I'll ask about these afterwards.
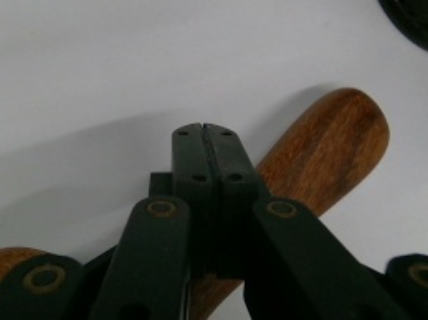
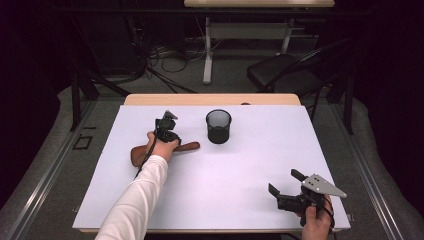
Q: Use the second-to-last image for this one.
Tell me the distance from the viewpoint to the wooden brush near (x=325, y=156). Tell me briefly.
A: 10.6 cm or so.
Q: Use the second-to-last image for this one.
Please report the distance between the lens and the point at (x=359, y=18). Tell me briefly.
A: The camera is 15.1 cm from the point at (x=359, y=18).
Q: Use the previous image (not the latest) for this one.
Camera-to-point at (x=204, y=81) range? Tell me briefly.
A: Maybe 12.9 cm.
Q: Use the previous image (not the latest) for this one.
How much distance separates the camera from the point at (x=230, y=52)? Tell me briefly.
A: Roughly 13.3 cm.
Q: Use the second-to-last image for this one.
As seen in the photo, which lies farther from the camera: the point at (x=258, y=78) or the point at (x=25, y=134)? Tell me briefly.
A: It's the point at (x=258, y=78).
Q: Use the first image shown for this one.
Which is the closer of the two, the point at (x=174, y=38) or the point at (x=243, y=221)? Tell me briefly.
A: That would be the point at (x=243, y=221).
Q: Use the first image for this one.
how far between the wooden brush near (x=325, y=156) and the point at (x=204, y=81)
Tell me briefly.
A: I get 5.0 cm.
